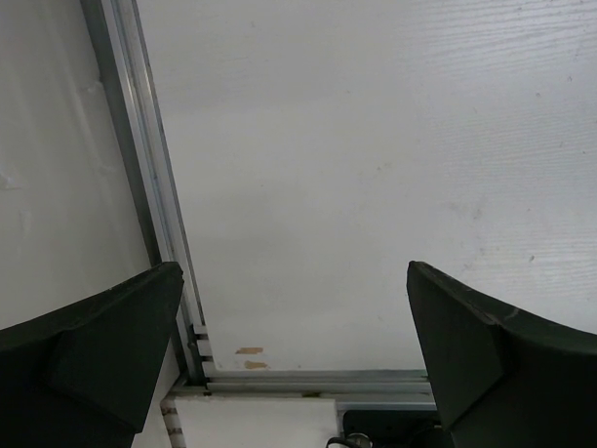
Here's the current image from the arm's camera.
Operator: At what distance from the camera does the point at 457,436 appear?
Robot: Its depth is about 10 cm.
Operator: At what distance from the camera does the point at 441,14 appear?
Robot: Its depth is about 30 cm.
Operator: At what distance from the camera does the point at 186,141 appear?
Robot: Its depth is about 37 cm.
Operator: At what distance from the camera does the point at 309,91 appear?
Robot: Its depth is about 33 cm.
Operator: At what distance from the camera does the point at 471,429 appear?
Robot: Its depth is about 9 cm.
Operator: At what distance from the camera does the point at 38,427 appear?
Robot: Its depth is about 7 cm.
